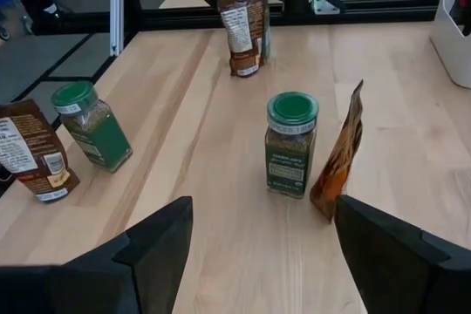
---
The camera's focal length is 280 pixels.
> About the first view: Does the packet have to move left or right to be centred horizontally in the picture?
right
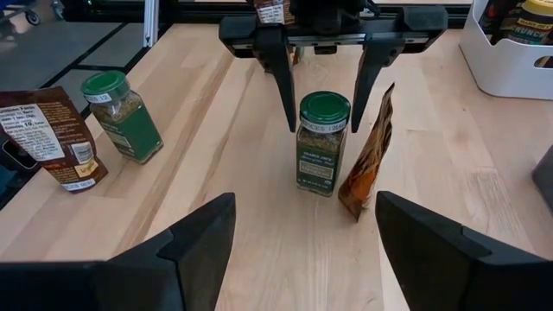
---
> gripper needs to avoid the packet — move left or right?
right
